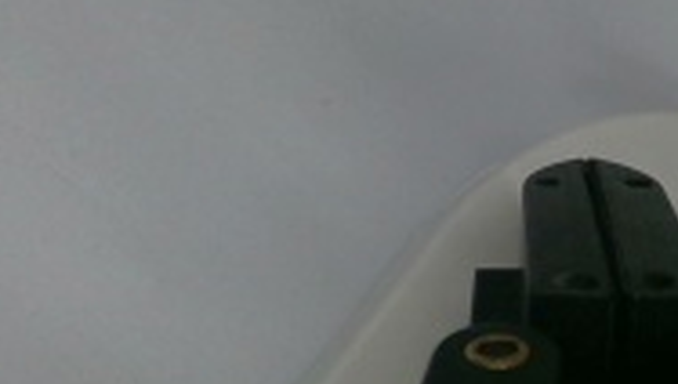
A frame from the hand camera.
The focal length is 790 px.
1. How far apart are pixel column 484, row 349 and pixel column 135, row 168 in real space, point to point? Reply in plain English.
I'd say 3.3 in.
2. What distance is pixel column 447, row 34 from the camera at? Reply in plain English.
Roughly 5.8 in from the viewpoint.
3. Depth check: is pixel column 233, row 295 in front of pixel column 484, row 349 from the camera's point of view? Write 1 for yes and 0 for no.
0
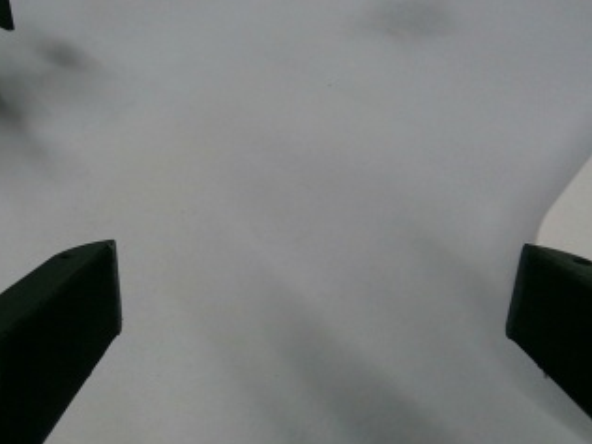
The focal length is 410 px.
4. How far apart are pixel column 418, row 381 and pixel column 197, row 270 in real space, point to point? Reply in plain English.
I'd say 4.6 in.
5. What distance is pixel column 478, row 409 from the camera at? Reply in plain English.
Roughly 6.2 in from the viewpoint.
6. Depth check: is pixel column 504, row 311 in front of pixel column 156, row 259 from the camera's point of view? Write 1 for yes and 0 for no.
1
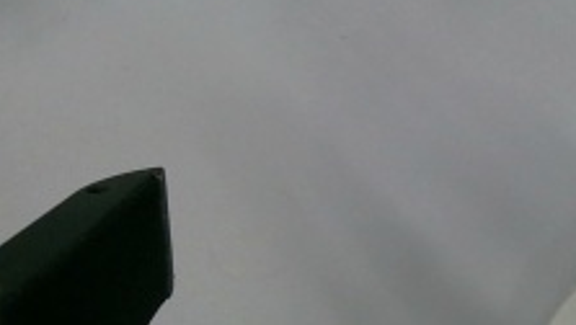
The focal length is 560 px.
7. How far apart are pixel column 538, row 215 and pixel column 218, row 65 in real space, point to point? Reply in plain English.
I'd say 6.3 in.
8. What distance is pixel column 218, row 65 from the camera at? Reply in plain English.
Roughly 10.8 in from the viewpoint.
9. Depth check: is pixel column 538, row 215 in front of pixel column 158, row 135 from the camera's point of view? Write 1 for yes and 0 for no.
1
